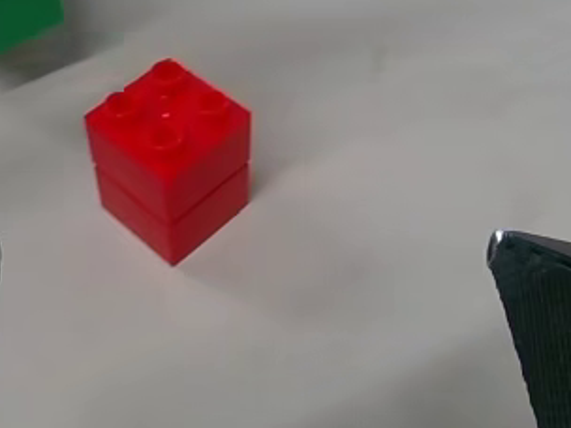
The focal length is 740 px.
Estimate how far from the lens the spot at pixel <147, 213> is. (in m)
0.187
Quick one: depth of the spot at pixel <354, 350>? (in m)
0.181
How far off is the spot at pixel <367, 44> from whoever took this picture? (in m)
0.250
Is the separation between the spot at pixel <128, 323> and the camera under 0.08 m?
no
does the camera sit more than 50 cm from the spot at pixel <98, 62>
no
